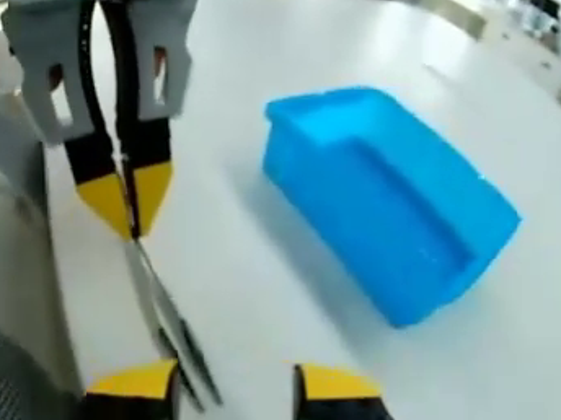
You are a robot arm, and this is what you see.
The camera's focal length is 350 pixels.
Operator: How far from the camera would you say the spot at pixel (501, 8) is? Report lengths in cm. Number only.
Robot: 350.1
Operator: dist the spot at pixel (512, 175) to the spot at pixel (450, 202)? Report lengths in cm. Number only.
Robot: 19.5
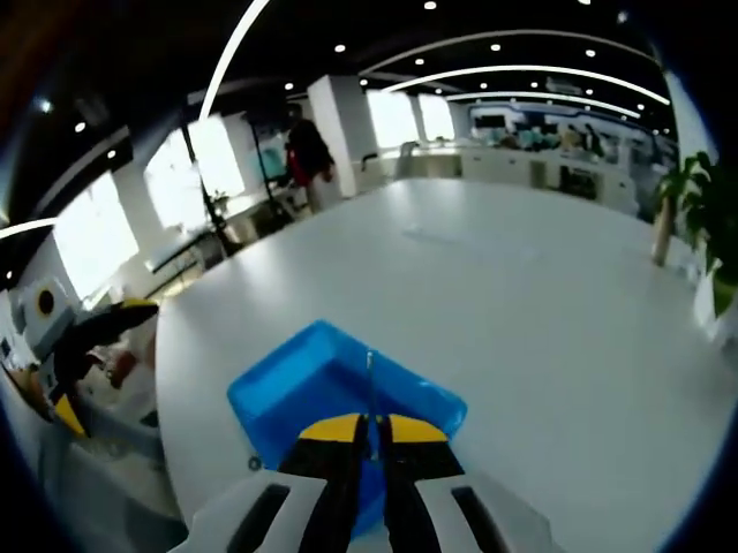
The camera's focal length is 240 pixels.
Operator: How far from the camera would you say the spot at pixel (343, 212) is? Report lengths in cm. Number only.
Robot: 79.9
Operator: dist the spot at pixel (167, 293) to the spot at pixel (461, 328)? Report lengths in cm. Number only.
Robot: 400.2
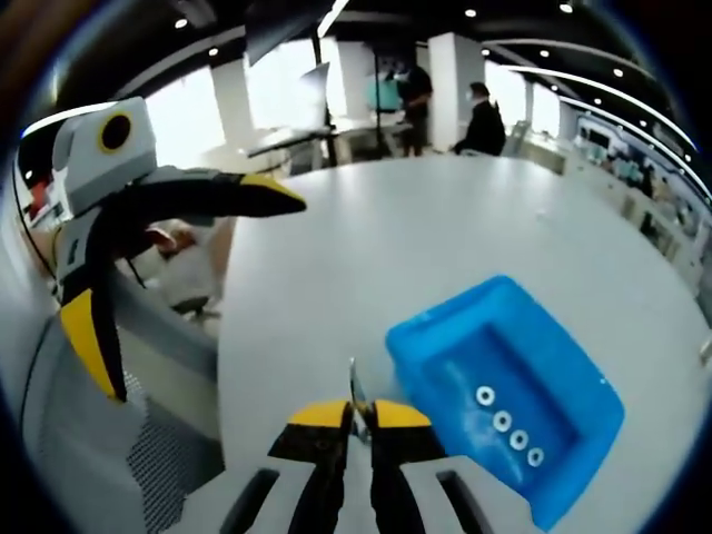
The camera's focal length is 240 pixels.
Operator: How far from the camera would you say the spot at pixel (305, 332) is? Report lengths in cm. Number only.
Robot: 22.4
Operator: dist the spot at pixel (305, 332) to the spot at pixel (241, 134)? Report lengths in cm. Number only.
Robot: 414.4
